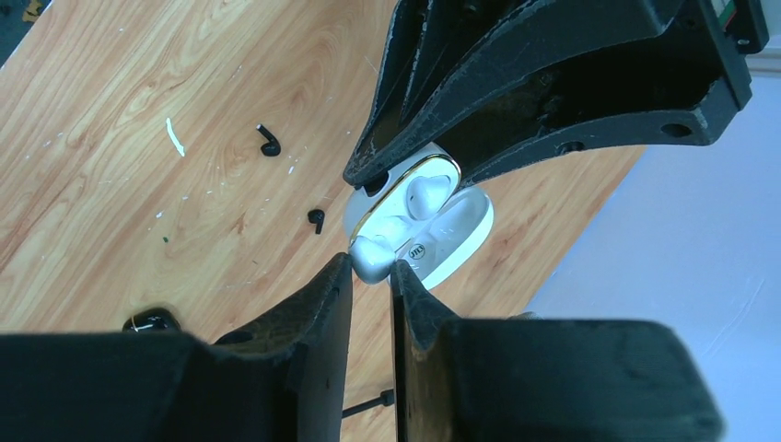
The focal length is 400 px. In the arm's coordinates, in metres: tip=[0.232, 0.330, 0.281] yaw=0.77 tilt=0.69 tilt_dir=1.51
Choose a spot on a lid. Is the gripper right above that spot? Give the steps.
Lid: at (418, 225)
Where the gripper would land: (370, 266)
Gap right in the image: about 0.022 m
Gap up in the image: about 0.012 m
Image right, in the arm's axes = (cos(yaw), sin(yaw)) = (cos(0.77), sin(0.77)) = (0.718, 0.696)
Image up, in the arm's axes = (-sin(yaw), cos(yaw)) = (-0.696, 0.718)
Move = gap right * image right + gap up * image up = 0.022 * (0.718, 0.696) + 0.012 * (-0.696, 0.718) = (0.007, 0.024) m
Goal = tip + move = (0.232, 0.330) + (0.007, 0.024) = (0.239, 0.354) m
Length of the move = sqrt(0.007^2 + 0.024^2) = 0.025 m
Lined up (within 0.02 m)? 0.025 >= 0.02, so no
